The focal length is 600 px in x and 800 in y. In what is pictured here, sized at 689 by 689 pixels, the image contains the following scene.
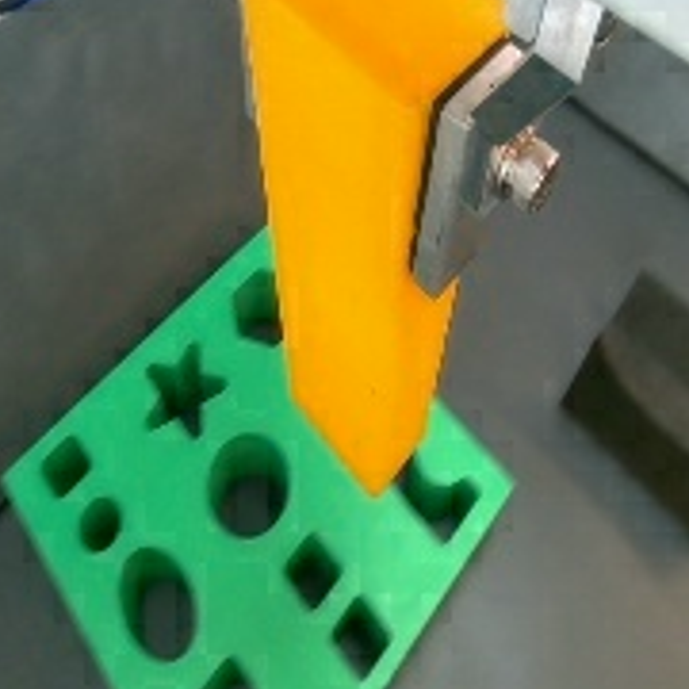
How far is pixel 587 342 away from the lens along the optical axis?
0.492 m

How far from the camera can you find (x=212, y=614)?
0.343 meters

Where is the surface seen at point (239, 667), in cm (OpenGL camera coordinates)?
(-6.1, -14.0, -35.4)

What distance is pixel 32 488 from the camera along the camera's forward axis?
369 mm

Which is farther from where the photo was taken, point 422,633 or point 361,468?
point 422,633

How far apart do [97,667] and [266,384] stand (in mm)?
168

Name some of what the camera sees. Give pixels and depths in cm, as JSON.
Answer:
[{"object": "green board", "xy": [101, 495], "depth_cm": 36.9}]

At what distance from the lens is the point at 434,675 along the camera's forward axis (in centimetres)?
38.5

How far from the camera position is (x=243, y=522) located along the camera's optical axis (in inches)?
16.30

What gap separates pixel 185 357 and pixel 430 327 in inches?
10.72

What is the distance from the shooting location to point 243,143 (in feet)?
1.648

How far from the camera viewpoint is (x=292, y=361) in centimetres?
23.0

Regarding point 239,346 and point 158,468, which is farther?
point 239,346

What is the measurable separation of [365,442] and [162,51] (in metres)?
0.329

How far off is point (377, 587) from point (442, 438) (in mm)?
86

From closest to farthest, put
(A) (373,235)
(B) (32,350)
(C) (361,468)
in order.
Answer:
(A) (373,235) → (C) (361,468) → (B) (32,350)

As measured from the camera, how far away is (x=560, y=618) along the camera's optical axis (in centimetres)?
40.3

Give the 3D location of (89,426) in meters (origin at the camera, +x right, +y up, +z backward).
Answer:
(-0.167, -0.040, -0.387)
